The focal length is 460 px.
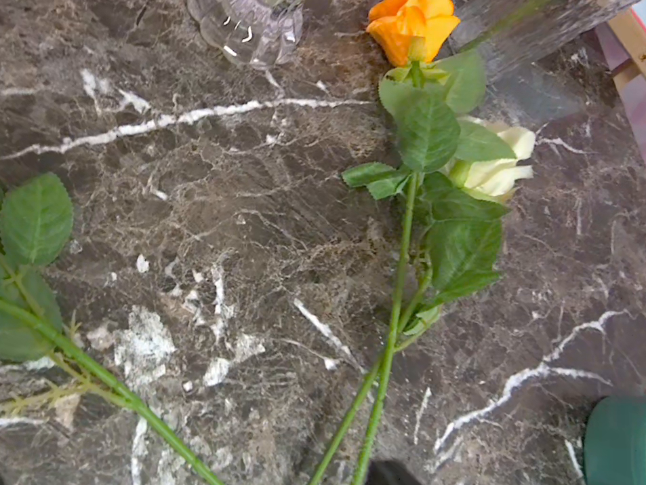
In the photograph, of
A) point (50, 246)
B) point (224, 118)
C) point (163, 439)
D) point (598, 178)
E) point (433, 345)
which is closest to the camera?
point (50, 246)

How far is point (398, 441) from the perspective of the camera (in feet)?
1.049

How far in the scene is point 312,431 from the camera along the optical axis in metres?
0.279

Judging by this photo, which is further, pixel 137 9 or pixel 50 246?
pixel 137 9

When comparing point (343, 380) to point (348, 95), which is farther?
point (348, 95)

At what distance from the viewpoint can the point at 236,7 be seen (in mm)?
296

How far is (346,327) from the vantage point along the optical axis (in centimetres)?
31.4

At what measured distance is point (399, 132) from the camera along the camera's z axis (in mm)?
371

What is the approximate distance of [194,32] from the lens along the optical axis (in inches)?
11.53

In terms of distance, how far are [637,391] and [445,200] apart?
0.292 meters

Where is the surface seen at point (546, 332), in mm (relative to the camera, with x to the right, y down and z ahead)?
(172, 68, 452)

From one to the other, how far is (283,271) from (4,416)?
0.174 m

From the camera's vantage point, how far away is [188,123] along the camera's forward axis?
27.2 cm

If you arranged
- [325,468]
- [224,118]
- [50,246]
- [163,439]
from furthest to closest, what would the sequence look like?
[224,118]
[325,468]
[163,439]
[50,246]

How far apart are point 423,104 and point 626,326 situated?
306 mm

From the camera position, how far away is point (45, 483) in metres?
0.180

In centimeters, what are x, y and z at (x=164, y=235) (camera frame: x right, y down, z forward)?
(-8.9, -0.3, 24.4)

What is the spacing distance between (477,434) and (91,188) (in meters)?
0.306

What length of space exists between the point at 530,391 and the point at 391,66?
0.870ft

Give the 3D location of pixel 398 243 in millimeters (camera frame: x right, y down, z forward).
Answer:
(49, 0, 367)

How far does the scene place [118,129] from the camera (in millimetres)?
240

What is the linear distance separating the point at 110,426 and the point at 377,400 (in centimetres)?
15.6

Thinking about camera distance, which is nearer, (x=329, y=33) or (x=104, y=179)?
(x=104, y=179)
